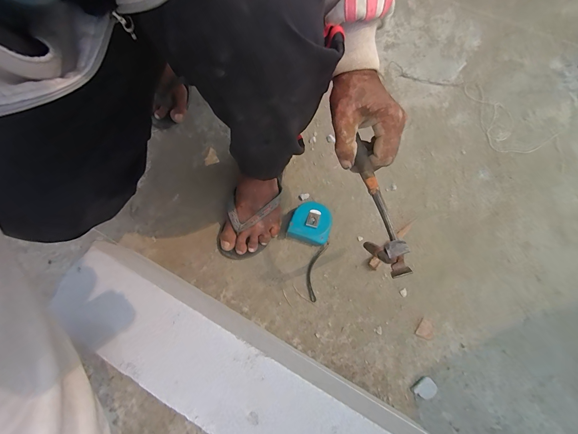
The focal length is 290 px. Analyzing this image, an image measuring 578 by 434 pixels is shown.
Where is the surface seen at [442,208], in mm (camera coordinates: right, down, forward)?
(313, -17, 593)

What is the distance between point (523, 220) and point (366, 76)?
488 millimetres

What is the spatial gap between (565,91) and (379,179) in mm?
507

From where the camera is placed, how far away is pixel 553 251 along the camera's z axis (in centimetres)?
56.1

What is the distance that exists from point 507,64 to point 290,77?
78.1 centimetres

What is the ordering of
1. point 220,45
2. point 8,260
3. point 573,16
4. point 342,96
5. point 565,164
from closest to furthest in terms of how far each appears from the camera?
point 220,45 → point 8,260 → point 342,96 → point 565,164 → point 573,16

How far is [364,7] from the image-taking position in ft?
0.97

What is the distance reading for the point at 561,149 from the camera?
627 mm

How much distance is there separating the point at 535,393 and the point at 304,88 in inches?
24.61

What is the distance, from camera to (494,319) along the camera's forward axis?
0.53m

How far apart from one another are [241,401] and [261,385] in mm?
27

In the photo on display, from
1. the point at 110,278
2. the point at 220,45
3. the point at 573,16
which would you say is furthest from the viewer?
the point at 573,16

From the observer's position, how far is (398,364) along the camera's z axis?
0.51 m

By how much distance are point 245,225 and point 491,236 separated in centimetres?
48.2

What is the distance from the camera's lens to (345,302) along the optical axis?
1.770 ft

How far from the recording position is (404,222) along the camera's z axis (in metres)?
0.58

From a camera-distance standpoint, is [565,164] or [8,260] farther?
[565,164]

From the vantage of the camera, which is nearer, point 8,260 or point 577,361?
point 8,260

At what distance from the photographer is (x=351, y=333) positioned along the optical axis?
523 mm

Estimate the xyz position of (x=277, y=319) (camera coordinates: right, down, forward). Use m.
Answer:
(-0.021, 0.189, 0.536)

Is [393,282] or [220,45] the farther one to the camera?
[393,282]

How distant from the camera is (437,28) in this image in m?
0.73

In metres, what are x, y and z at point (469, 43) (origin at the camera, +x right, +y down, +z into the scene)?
(0.440, -0.423, 0.711)
